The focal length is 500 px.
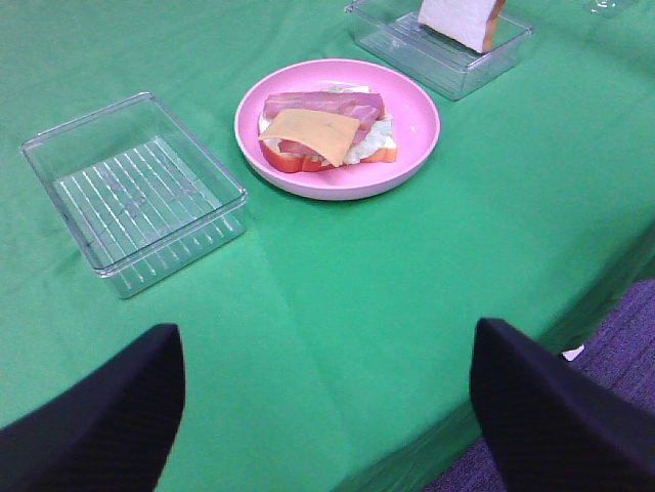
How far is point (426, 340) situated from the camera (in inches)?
15.48

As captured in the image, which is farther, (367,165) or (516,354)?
(367,165)

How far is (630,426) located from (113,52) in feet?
2.34

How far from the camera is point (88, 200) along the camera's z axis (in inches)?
19.26

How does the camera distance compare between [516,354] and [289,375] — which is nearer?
[516,354]

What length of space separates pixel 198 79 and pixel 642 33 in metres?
0.59

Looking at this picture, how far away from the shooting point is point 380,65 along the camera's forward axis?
63.8cm

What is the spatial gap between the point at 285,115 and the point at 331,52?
7.36 inches

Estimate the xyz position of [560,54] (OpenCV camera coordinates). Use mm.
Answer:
(300, -215, 652)

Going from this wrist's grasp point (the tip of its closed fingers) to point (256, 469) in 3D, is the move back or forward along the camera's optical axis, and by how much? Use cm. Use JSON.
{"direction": "forward", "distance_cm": 21.3}

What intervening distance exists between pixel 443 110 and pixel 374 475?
39.4 centimetres

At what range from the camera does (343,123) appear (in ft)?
1.64

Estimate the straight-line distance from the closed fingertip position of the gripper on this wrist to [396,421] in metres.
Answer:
0.26

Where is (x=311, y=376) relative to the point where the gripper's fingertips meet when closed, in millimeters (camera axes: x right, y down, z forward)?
(-10, 81, 253)

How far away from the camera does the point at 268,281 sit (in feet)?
1.41

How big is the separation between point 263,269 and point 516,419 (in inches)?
13.78

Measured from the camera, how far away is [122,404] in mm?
87

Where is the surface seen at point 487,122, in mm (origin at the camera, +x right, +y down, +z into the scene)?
(181, -113, 565)

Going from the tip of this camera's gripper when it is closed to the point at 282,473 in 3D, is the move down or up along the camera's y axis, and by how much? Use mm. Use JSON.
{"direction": "down", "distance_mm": 131}

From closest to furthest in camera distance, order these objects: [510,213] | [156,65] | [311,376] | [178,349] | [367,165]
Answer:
[178,349], [311,376], [510,213], [367,165], [156,65]

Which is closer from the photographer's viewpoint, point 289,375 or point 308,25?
point 289,375

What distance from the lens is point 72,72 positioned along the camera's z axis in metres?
0.63

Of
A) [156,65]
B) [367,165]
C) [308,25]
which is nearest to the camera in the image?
[367,165]

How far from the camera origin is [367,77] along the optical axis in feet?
1.91

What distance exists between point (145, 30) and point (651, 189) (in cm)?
64.1

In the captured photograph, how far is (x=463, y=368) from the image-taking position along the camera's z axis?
1.245ft

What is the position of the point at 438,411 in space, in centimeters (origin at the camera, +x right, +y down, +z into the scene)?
(8.0, 13.3, 36.1)
